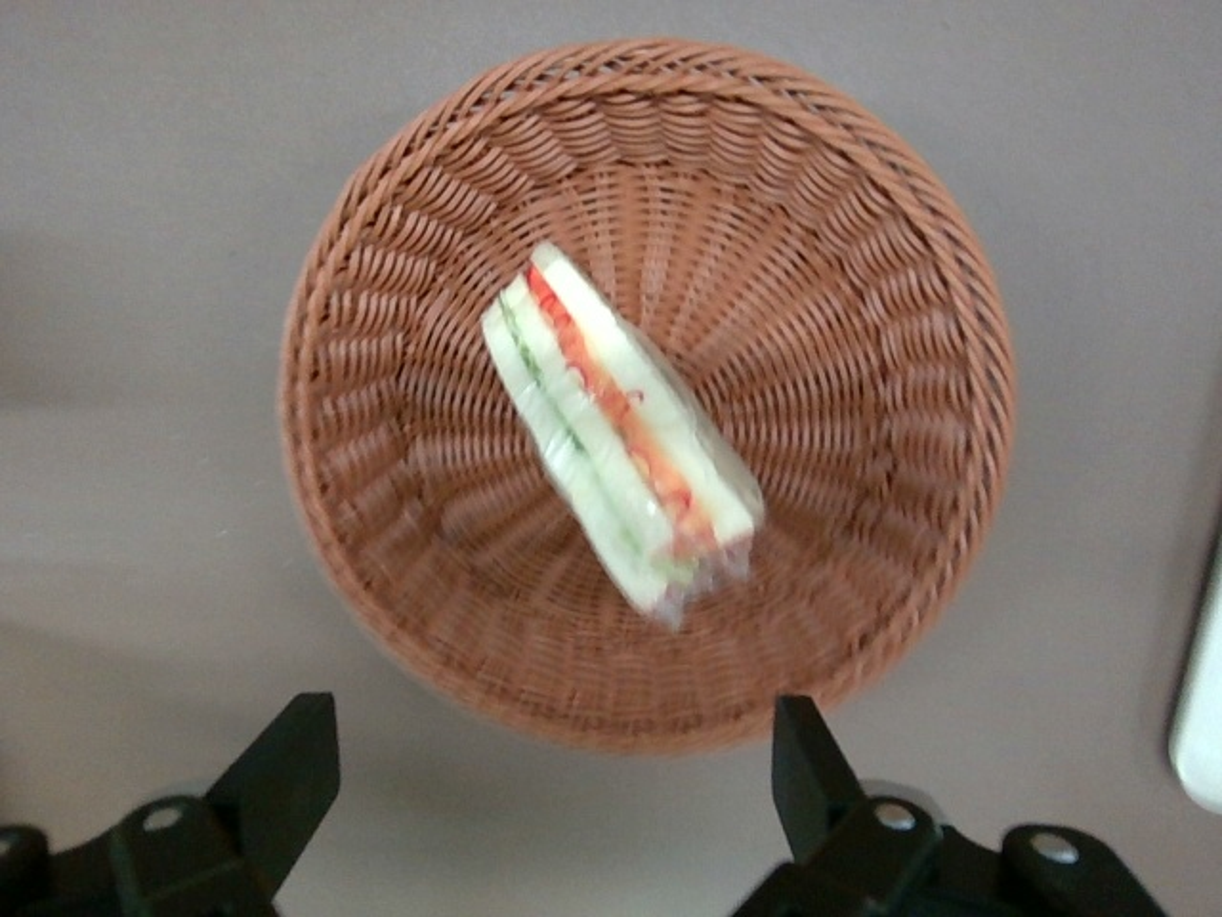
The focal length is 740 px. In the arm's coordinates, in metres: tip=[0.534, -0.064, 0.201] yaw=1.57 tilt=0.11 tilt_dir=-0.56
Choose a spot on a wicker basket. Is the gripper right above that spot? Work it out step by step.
Wicker basket: at (774, 237)
Where the gripper would land: (592, 565)
Error right in the picture ≈ 0.071 m
Error up in the picture ≈ 0.105 m
Picture right, in the arm's axes = (cos(yaw), sin(yaw)) = (cos(1.57), sin(1.57)) = (0.001, 1.000)
Picture up, in the arm's axes = (-sin(yaw), cos(yaw)) = (-1.000, 0.001)
Move = error right × picture right + error up × picture up = 0.071 × (0.001, 1.000) + 0.105 × (-1.000, 0.001) = (-0.105, 0.071) m
Goal = tip + move = (0.534, -0.064) + (-0.105, 0.071) = (0.429, 0.007) m
Distance to move = √((-0.105)² + 0.071²) = 0.127 m
Lined up (within 0.02 m)? 0.127 ≥ 0.02, so no
